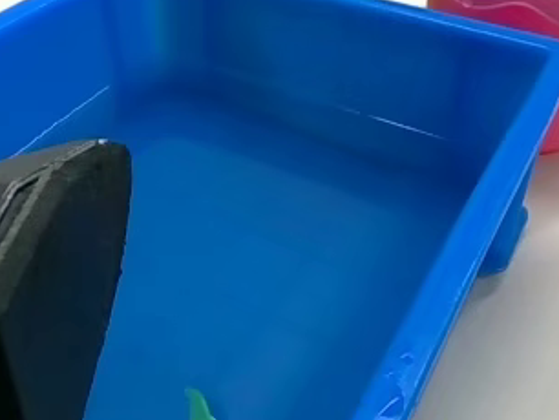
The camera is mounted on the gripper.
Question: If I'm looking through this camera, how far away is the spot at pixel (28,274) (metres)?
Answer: Approx. 0.065 m.

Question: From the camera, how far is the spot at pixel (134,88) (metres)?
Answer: Approx. 0.339 m.

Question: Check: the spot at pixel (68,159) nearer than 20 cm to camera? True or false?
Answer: True.

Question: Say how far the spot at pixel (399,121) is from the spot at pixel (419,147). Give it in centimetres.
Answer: Approx. 1.4 cm.

